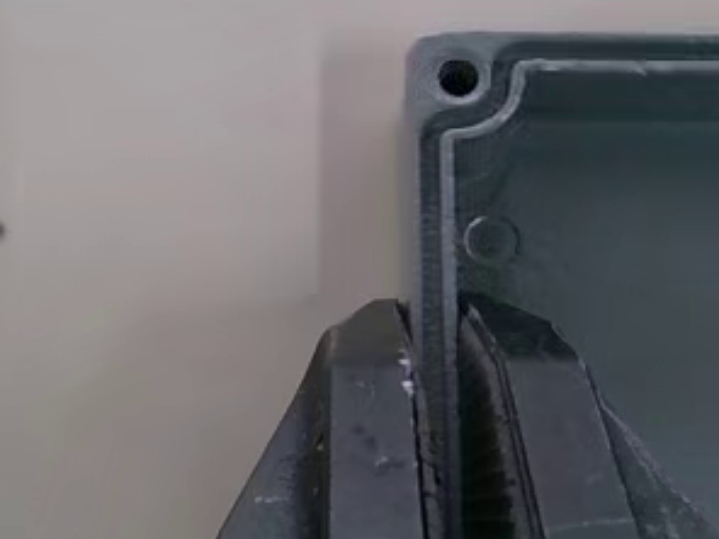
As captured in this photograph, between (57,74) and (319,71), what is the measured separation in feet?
0.101

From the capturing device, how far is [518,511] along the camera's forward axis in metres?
0.066

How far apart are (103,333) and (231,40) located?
37 millimetres

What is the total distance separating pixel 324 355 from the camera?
3.16 inches

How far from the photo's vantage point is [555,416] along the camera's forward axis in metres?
0.071

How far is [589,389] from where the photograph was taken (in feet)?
0.243

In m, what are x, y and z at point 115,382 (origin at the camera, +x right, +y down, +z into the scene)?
(-0.027, 0.012, 0.105)

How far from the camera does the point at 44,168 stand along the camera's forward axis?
109 mm

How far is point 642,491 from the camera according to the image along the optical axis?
0.220 feet

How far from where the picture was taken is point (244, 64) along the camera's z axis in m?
0.112

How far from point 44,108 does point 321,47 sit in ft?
0.108

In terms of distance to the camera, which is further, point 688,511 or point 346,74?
point 346,74

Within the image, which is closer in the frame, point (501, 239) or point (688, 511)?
point (688, 511)

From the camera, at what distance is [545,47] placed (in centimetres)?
9.4

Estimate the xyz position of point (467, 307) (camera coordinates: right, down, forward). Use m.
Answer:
(0.010, 0.003, 0.089)

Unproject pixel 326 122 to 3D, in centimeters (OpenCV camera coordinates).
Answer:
(-0.4, -1.7, 11.2)

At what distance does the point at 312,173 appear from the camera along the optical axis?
11.1 centimetres

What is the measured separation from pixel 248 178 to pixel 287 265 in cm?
1.1

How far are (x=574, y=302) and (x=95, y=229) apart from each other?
0.054 m

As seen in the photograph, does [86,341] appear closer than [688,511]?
No
